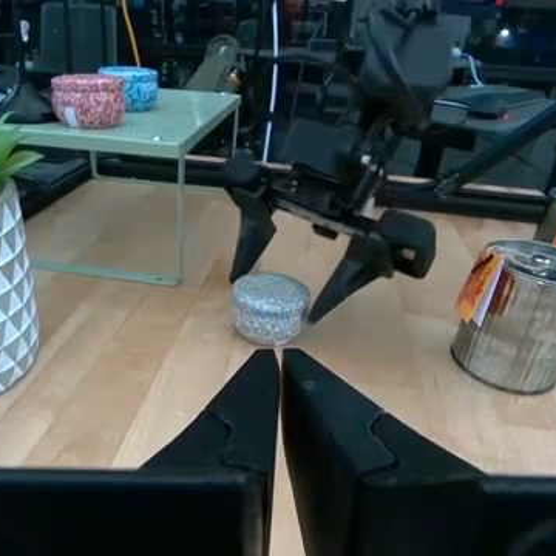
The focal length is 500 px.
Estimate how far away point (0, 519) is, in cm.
3.6
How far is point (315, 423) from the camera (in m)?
0.07
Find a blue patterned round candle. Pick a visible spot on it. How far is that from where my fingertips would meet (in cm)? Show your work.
Where the fingertips would meet: at (274, 371), depth ≈ 11.0 cm
Blue patterned round candle: at (271, 298), depth ≈ 37.8 cm
Forward = object depth − fingertip depth = 37.8 − 11.0 = 26.8 cm
Right of the fingertips ≈ 2.2 cm
Down from the fingertips ≈ -0.8 cm
Distance = √(forward² + right² + down²) = √(26.8² + 2.2² + (-0.8)²) = 26.9 cm
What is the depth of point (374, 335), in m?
0.41
